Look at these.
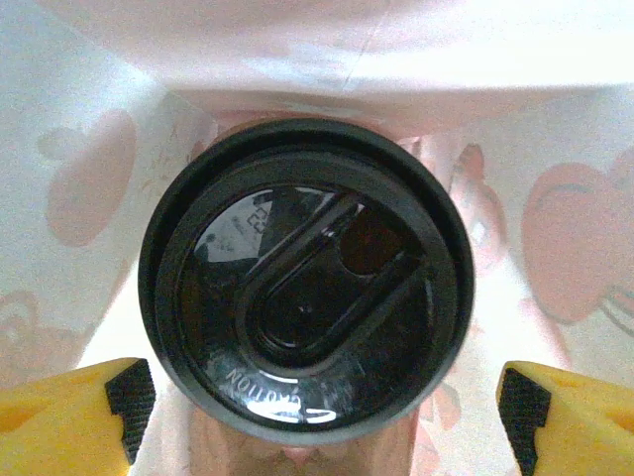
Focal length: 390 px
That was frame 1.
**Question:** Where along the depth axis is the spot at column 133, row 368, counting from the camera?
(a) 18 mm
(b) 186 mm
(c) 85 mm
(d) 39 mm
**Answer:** c

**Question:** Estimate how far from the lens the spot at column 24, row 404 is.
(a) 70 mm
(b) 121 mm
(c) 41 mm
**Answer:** a

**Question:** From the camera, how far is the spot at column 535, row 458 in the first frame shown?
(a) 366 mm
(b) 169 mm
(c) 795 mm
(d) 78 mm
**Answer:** d

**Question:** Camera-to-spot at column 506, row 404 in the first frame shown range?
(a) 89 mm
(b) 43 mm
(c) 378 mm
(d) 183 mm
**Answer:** a

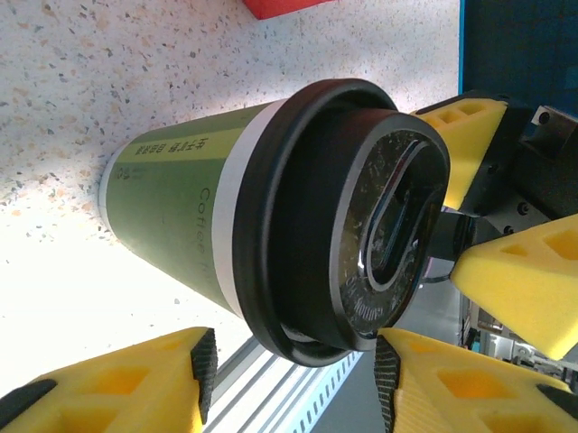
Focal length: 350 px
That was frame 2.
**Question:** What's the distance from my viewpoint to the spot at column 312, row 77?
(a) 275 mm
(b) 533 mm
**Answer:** a

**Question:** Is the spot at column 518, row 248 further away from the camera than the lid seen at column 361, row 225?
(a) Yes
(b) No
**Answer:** a

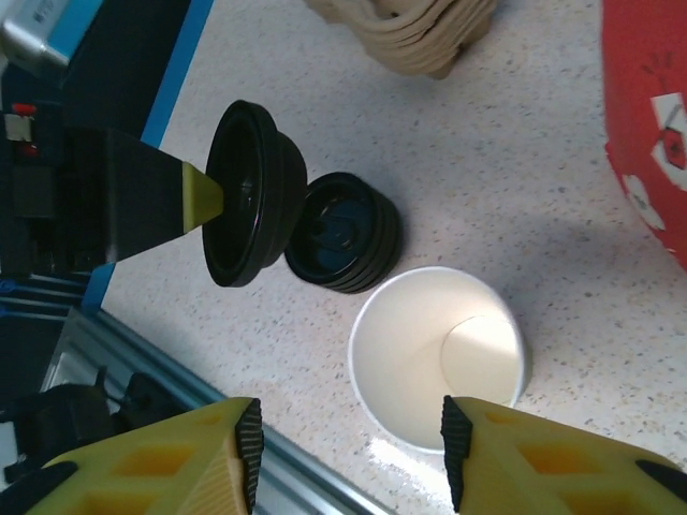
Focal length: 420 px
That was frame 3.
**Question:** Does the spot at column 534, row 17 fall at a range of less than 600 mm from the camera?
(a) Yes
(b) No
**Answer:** a

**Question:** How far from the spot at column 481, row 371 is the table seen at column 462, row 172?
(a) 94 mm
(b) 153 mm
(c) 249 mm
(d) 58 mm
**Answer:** b

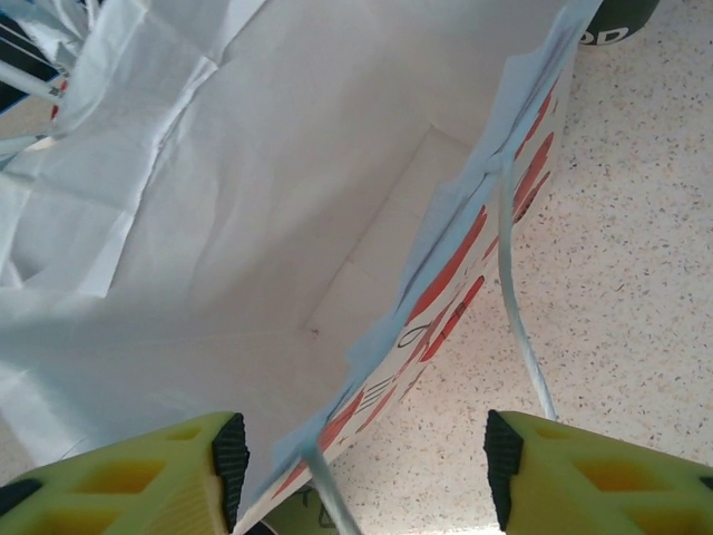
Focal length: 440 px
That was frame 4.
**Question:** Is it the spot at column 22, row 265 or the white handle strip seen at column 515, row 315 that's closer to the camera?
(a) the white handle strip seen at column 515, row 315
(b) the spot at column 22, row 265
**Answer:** b

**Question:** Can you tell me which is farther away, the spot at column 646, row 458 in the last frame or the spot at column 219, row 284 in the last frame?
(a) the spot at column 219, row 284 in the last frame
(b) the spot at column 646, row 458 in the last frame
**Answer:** a

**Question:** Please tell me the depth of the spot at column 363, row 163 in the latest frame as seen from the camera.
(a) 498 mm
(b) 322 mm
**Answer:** b

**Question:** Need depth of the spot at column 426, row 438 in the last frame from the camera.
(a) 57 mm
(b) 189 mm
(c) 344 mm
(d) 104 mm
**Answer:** c

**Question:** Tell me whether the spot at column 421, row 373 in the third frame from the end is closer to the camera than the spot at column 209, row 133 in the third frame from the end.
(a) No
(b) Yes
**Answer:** b

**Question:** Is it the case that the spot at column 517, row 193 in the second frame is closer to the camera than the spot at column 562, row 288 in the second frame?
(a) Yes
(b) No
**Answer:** b

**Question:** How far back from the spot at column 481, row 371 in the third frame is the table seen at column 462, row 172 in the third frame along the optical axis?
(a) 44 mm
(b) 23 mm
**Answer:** a

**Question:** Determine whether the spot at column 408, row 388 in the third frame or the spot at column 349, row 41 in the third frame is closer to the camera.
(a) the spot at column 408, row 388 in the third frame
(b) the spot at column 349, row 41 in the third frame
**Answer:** a

